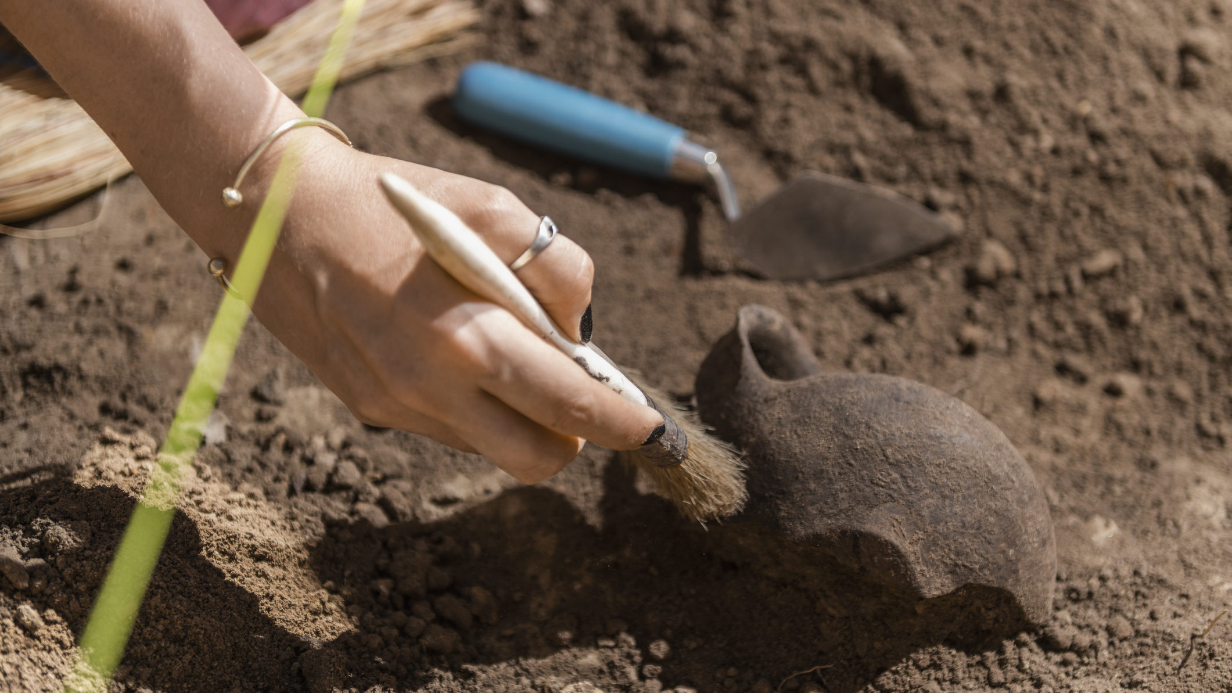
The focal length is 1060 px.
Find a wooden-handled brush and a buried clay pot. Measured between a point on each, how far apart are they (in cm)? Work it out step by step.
Wooden-handled brush: at (679, 432), depth ~ 38.5 cm
Buried clay pot: at (879, 469), depth ~ 38.4 cm
Difference across the image ~ 7.3 cm
Depth difference = 38.5 - 38.4 = 0.1 cm
Total distance = sqrt(difference across the image**2 + depth difference**2) = sqrt(7.3**2 + 0.1**2) = 7.3 cm
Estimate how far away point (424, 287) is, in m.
0.322
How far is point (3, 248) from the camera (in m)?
0.533
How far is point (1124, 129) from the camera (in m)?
0.575
